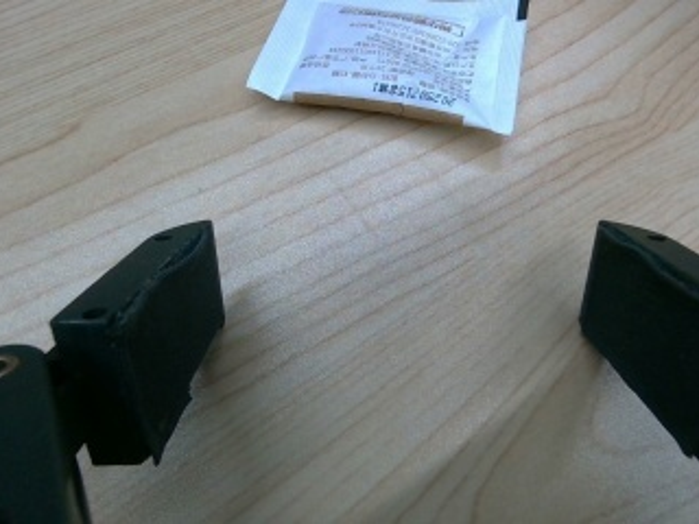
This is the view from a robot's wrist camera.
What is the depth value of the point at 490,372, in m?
The point at 490,372 sits about 0.098 meters away.
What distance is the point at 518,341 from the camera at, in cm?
Roughly 10.0 centimeters.
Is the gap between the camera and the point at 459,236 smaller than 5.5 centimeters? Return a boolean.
false
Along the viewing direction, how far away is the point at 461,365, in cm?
9.8 centimeters or so.
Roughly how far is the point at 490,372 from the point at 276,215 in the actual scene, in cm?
About 6.0 centimeters apart.
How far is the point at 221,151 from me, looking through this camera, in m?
Approximately 0.122 meters.
